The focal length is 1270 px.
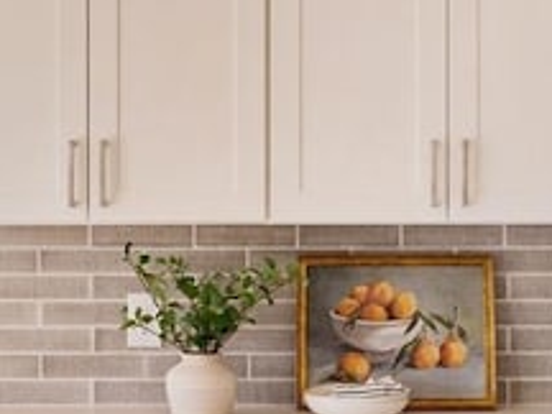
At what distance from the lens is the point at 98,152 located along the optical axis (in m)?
2.57

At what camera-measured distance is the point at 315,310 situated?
9.40ft

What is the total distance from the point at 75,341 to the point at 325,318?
1.88 feet

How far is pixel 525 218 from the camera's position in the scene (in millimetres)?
2591

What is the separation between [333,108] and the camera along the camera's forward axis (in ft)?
8.46

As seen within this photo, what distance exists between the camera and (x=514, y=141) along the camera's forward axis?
259cm

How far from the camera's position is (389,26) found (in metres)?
2.58

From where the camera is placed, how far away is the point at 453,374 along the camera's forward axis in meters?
2.85

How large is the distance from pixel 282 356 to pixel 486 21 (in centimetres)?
89

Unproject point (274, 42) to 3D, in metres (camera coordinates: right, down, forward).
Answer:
(0.00, -0.33, 2.58)

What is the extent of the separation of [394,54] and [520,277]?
2.17ft

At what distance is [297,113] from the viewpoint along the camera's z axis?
258 centimetres

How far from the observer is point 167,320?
265 centimetres

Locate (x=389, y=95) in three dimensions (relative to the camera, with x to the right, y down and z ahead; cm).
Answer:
(23, -23, 258)

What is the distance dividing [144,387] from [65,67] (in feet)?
2.55

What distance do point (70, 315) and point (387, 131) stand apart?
0.87m

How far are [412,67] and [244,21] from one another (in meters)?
0.35

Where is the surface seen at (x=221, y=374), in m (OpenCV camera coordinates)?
(-0.11, 0.34, 2.62)
